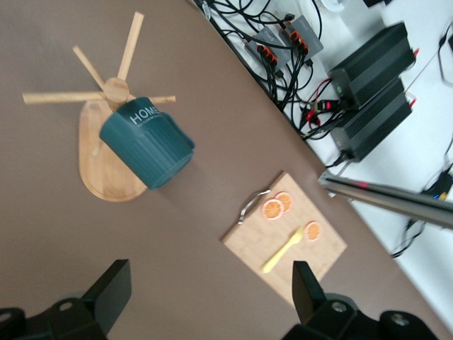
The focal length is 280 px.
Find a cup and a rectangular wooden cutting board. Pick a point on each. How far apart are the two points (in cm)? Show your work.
Cup: pixel (145, 137), depth ≈ 32.8 cm
Rectangular wooden cutting board: pixel (253, 240), depth ≈ 68.9 cm
Offset in the image plane ≈ 26.6 cm
Depth offset = 68.9 - 32.8 = 36.1 cm
Straight-line distance = √(offset in the image plane² + depth offset²) = √(26.6² + 36.1²) = 44.8 cm
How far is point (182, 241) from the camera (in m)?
0.634
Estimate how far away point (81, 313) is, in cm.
10.4
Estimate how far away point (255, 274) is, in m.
0.726
